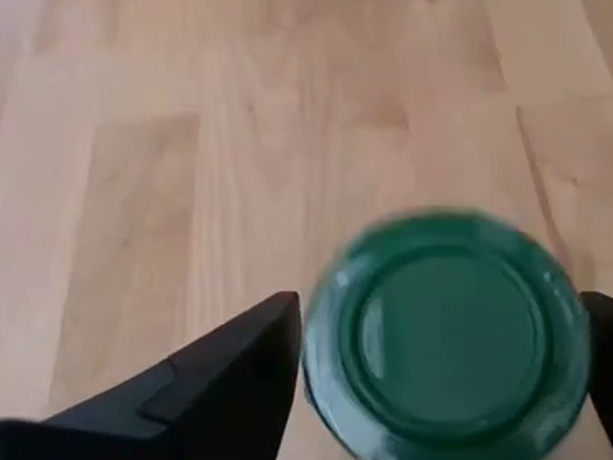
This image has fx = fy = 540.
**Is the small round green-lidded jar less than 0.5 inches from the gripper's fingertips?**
no

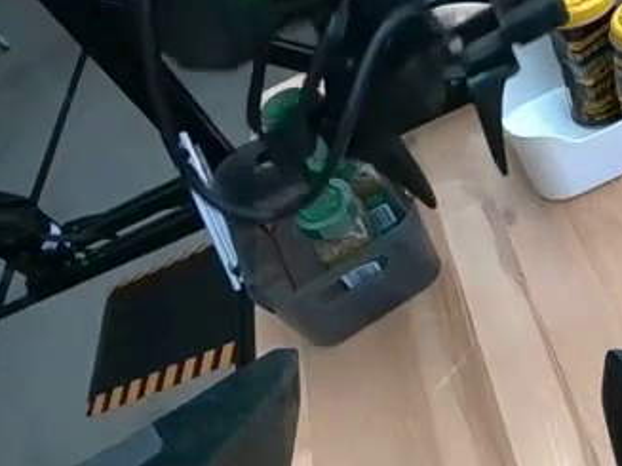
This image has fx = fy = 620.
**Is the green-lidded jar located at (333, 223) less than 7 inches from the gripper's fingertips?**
no

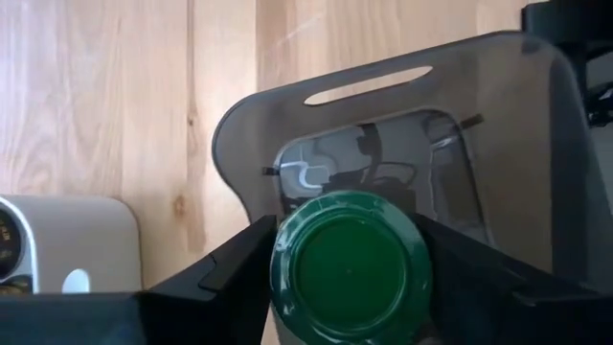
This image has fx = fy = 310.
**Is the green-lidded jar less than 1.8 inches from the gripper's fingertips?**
yes

